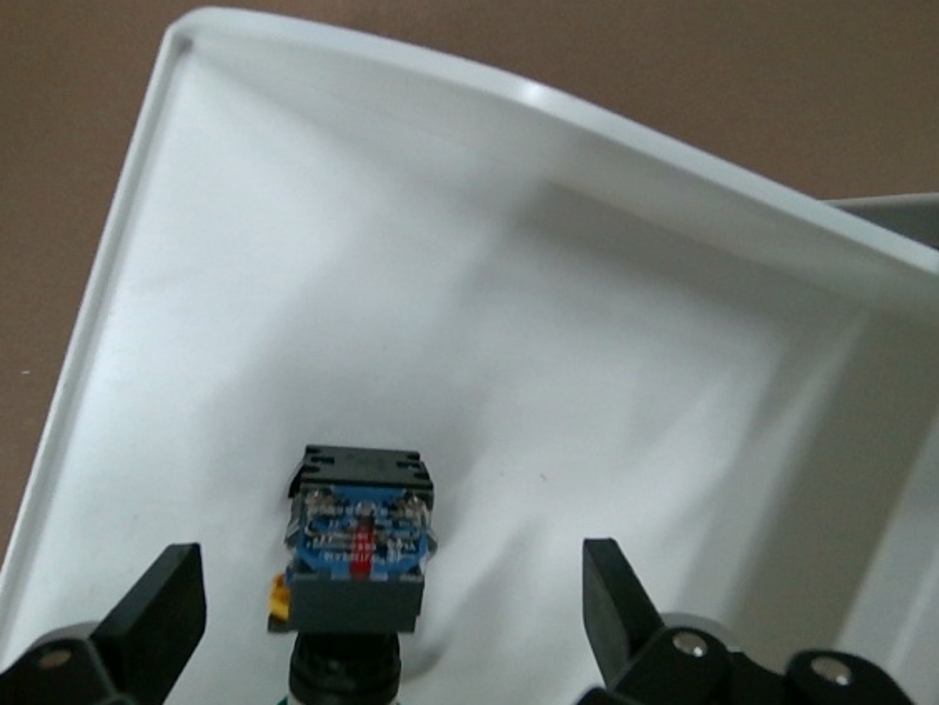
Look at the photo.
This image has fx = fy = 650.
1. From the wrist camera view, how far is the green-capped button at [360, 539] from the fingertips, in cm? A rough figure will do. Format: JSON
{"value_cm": 1}
